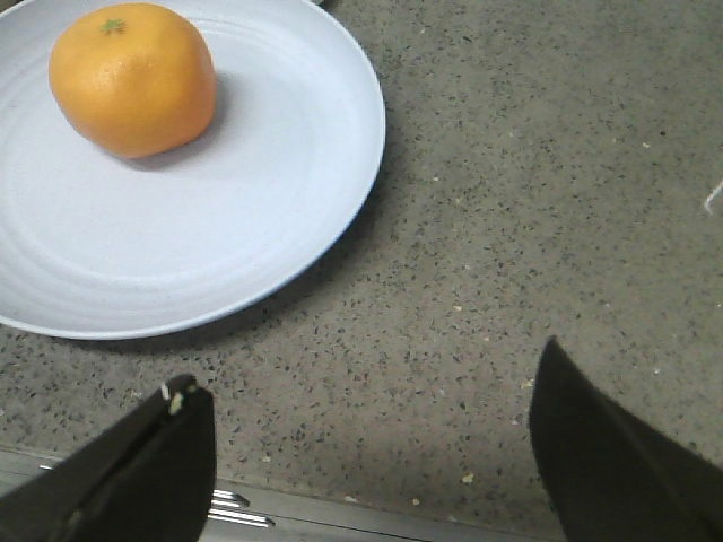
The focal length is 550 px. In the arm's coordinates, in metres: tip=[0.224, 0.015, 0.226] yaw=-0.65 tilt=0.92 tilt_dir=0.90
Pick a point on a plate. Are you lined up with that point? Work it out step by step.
Plate: at (162, 243)
Going straight down, the gripper lands at: (366, 499)
Error right in the image ≈ -0.095 m
Error up in the image ≈ 0.113 m
Image right, in the arm's axes = (cos(yaw), sin(yaw)) = (cos(-0.65), sin(-0.65)) = (0.796, -0.605)
Image up, in the arm's axes = (-sin(yaw), cos(yaw)) = (0.605, 0.796)
Move = error right * image right + error up * image up = -0.095 * (0.796, -0.605) + 0.113 * (0.605, 0.796) = (-0.007, 0.147) m
Goal = tip + move = (0.224, 0.015) + (-0.007, 0.147) = (0.217, 0.162) m
Distance to move = sqrt((-0.007)^2 + 0.147^2) = 0.147 m
Lined up (within 0.02 m)? 0.147 >= 0.02, so no
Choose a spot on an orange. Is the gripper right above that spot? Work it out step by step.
Orange: at (131, 73)
Going straight down, the gripper lands at: (366, 499)
Error right in the image ≈ -0.099 m
Error up in the image ≈ 0.162 m
Image right, in the arm's axes = (cos(yaw), sin(yaw)) = (cos(-0.65), sin(-0.65)) = (0.796, -0.605)
Image up, in the arm's axes = (-sin(yaw), cos(yaw)) = (0.605, 0.796)
Move = error right * image right + error up * image up = -0.099 * (0.796, -0.605) + 0.162 * (0.605, 0.796) = (0.019, 0.189) m
Goal = tip + move = (0.224, 0.015) + (0.019, 0.189) = (0.243, 0.204) m
Distance to move = sqrt(0.019^2 + 0.189^2) = 0.190 m
Lined up (within 0.02 m)? 0.190 >= 0.02, so no
